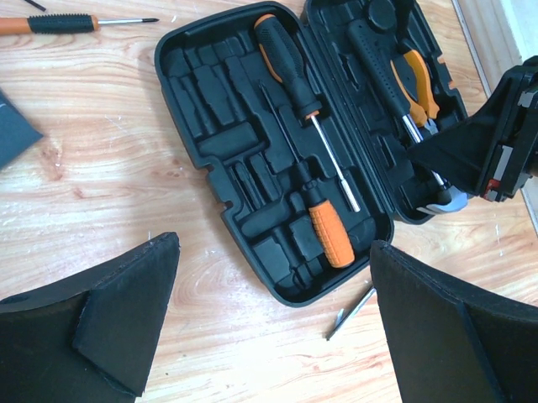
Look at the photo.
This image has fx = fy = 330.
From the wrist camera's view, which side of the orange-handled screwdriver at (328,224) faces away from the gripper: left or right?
right
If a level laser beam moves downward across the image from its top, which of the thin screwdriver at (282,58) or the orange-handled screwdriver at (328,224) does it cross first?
the thin screwdriver
